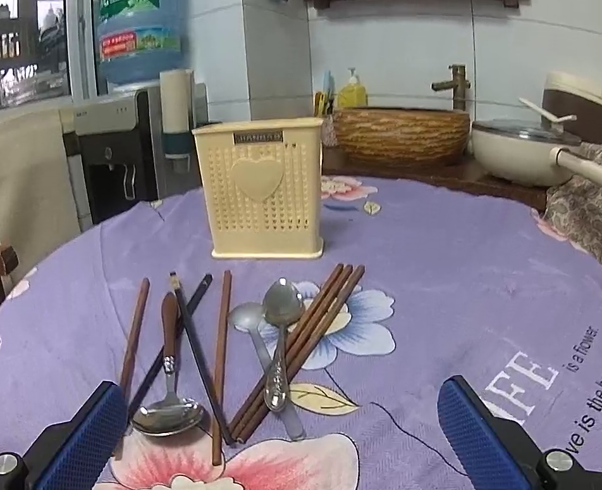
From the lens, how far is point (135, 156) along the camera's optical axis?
0.96m

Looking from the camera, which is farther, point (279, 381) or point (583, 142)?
point (583, 142)

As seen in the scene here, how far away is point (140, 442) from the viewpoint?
7.99 inches

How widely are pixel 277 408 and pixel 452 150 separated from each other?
881 millimetres

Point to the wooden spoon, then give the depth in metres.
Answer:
(167, 414), 0.212 metres

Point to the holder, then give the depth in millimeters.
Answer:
[259, 188], 427 millimeters

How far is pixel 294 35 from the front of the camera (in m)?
1.22

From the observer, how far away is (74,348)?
11.60 inches

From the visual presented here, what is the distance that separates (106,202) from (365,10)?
43.16 inches

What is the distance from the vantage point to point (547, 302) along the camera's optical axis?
0.32m

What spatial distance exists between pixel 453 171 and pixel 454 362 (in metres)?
0.74

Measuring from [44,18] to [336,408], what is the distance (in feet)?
4.74

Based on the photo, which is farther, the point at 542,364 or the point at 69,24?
the point at 69,24

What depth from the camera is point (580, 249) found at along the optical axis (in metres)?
0.44

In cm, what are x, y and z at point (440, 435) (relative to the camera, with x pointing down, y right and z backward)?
(11.0, 8.3, -19.7)

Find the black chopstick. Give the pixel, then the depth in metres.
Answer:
(198,351), 0.289 metres

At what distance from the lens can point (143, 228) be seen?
0.58 meters

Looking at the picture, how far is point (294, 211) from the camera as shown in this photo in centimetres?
43.6

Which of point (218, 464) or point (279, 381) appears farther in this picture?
point (279, 381)

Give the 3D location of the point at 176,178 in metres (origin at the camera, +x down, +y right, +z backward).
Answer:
(-0.196, -0.357, -1.070)
